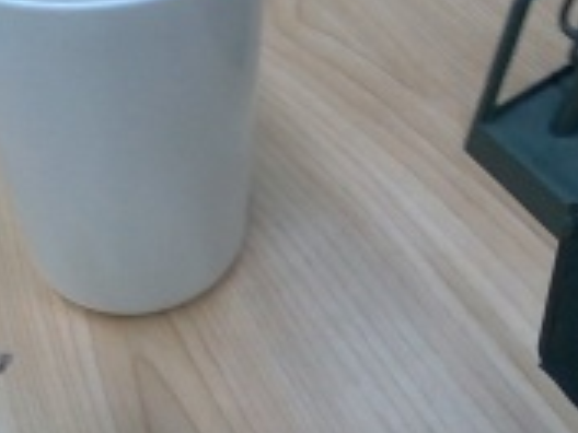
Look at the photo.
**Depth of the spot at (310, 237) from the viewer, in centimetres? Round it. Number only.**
22

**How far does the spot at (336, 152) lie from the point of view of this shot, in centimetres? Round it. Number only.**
25

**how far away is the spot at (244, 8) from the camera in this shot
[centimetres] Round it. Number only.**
14

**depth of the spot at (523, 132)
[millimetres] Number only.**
234

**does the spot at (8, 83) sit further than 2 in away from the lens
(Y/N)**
Y

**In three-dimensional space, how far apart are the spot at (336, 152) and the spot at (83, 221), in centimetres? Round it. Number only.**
11

